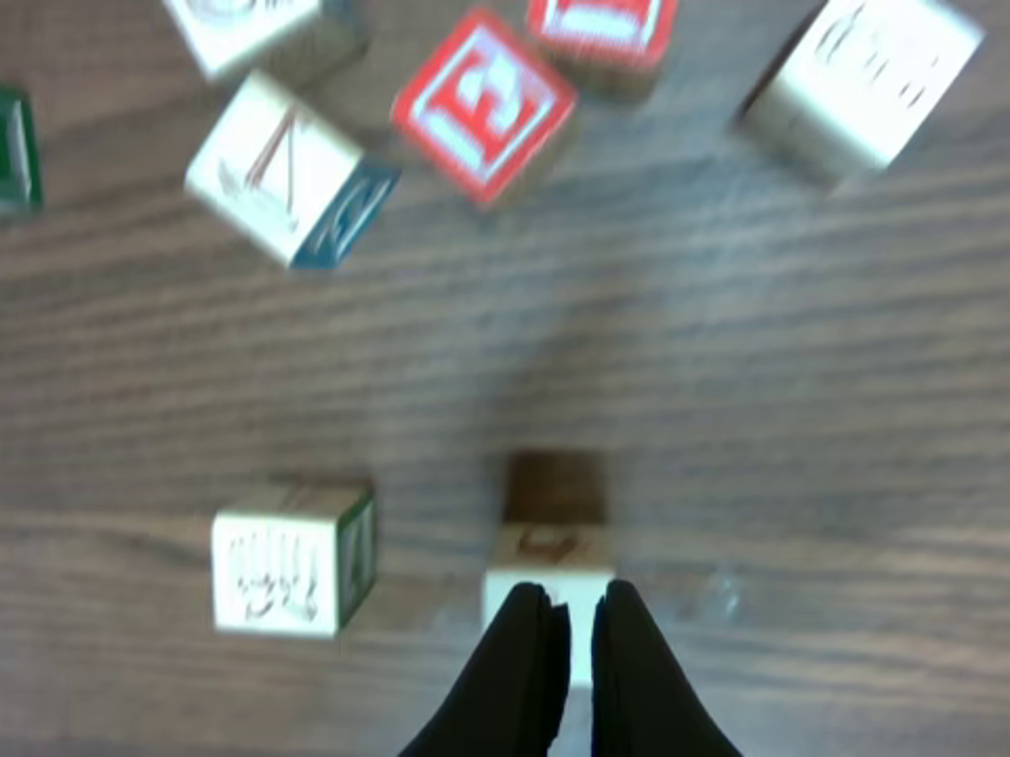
the animal cube @ 293,537 span across: 4.0 cm
the lettered cube @ 878,59 distance to camera: 13.6 cm
